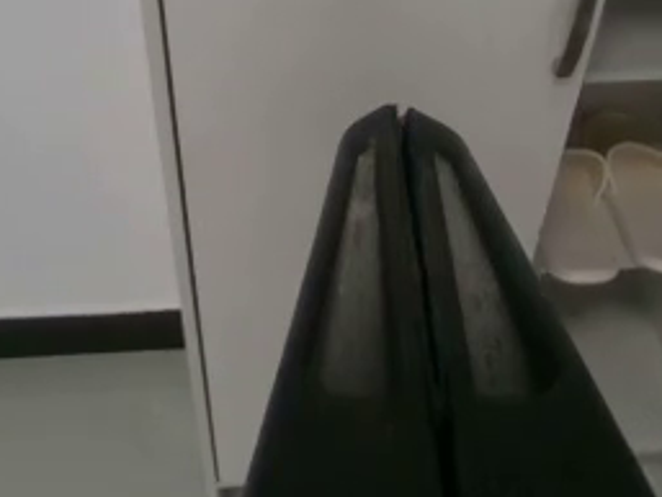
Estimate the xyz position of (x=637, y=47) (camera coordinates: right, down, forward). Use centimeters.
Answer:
(23.9, -15.7, 64.5)

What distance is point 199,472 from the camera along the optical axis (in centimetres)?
105.2

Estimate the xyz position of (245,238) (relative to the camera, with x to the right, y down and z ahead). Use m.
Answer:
(-0.060, -0.008, 0.584)

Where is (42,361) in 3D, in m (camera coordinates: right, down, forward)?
(-0.385, 0.149, 1.134)

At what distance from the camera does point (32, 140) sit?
0.882 metres

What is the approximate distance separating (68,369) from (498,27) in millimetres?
835

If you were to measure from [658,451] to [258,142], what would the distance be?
62.7 centimetres

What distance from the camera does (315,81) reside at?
0.492 metres

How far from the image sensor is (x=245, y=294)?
2.066 ft

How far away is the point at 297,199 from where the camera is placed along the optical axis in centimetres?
56.3

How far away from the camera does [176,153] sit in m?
0.515

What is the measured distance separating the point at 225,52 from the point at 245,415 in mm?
384

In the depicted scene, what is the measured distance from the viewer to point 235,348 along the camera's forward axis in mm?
678

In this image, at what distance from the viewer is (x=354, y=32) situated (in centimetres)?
47.0

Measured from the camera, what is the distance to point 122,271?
1049 millimetres

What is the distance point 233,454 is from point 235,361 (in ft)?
0.484

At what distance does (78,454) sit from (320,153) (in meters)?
0.682
